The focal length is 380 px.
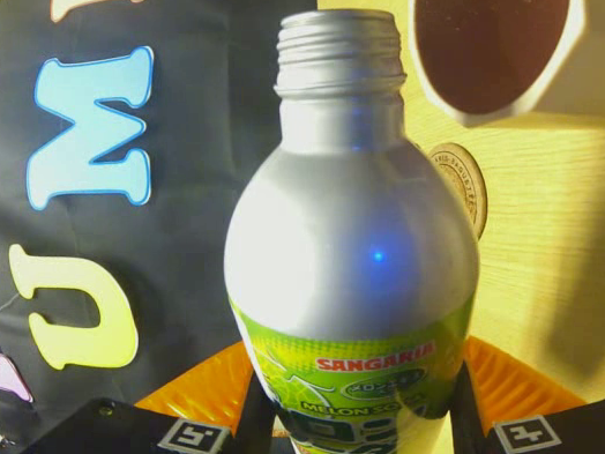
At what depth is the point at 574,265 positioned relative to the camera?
0.176 metres

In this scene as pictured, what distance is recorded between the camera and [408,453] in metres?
0.115

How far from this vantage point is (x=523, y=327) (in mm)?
223

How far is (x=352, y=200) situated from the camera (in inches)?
2.94

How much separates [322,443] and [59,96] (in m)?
0.823

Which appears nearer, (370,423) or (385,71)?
(385,71)

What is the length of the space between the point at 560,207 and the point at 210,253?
0.578 m

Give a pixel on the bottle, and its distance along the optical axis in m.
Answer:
(352,252), 0.073 m

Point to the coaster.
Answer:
(464,185)

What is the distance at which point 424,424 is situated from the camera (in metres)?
0.105

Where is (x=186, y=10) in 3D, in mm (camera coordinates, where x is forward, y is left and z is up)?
(640, 265, 497)

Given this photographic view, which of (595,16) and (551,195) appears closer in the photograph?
(595,16)

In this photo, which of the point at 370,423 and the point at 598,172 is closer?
the point at 370,423

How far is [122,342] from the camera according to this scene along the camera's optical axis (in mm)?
649

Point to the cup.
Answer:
[536,21]

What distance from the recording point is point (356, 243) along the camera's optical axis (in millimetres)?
73

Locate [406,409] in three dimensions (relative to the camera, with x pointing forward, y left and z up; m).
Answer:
(0.094, -0.027, -0.061)

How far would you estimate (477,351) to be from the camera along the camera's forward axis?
0.394ft

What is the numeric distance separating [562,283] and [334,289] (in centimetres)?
18.7

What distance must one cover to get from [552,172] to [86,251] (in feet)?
2.394
